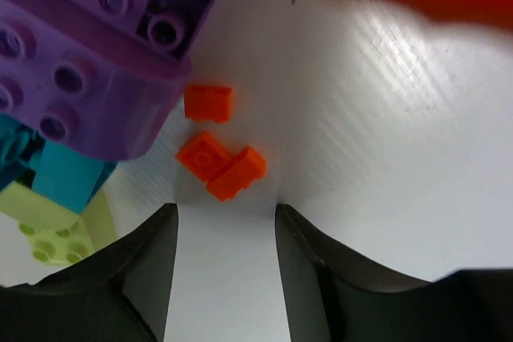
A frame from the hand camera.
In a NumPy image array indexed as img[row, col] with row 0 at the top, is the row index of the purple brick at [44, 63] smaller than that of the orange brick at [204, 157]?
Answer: yes
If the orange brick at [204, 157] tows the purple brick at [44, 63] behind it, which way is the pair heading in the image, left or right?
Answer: right
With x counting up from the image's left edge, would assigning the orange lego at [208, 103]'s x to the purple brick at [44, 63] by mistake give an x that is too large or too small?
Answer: too large
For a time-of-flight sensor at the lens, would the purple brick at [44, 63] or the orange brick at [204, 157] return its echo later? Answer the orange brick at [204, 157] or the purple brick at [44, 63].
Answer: the orange brick
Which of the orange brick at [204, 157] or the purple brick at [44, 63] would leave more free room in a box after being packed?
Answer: the orange brick
